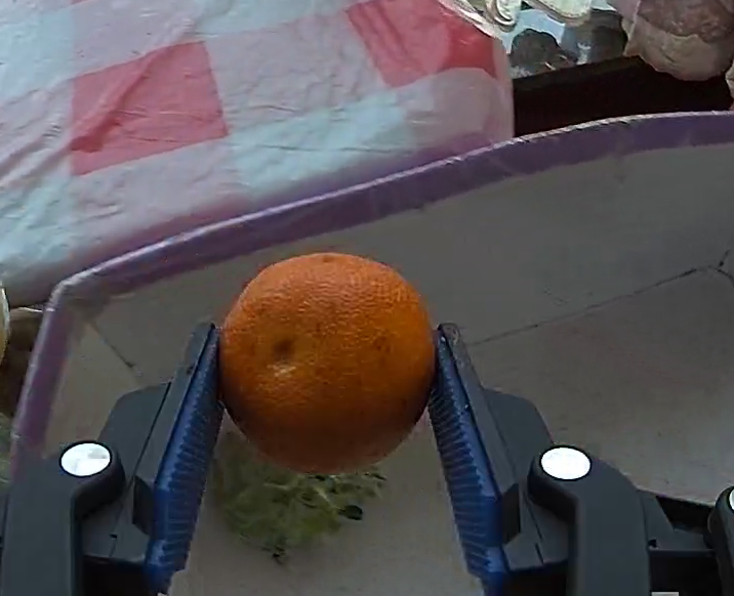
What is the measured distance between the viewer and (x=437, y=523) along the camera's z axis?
0.804 feet

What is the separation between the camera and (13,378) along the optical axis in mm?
199

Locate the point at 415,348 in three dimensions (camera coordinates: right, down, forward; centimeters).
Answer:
(0.8, 0.9, 10.8)

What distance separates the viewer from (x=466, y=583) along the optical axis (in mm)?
232

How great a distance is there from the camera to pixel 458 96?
207 mm

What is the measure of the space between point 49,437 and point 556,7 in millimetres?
1166

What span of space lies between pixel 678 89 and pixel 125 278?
1192 millimetres

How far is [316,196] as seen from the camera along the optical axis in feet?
0.59

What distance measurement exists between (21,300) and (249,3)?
5.89 inches

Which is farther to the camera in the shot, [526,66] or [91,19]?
[526,66]

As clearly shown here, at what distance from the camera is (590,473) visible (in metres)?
0.08

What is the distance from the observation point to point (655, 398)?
0.27 meters

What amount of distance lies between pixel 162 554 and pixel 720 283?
307 mm

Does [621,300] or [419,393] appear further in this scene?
[621,300]

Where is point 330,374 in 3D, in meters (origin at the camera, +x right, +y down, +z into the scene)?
(-0.006, 0.013, 0.103)

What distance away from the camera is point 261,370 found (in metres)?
0.11

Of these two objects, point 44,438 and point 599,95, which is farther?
point 599,95

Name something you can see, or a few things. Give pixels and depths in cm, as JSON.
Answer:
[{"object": "green leafy scrap", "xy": [292, 508], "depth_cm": 21.6}]
